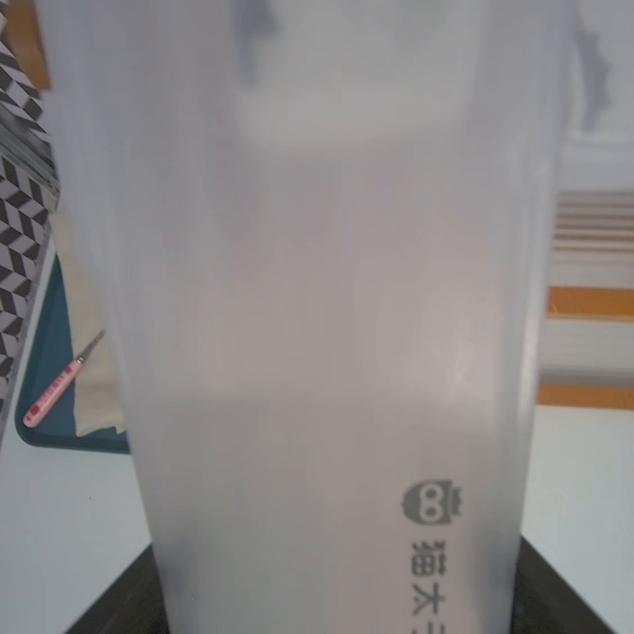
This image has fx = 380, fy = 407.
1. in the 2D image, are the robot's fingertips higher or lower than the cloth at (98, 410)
In the 2D image, the robot's fingertips appear lower than the cloth at (98, 410).
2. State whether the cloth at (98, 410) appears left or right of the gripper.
Pretty sure it's left.
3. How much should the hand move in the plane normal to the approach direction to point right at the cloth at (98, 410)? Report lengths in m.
It's 0.250 metres to the left and 0.188 metres down.
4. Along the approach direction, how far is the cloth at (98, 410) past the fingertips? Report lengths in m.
0.273 metres more.
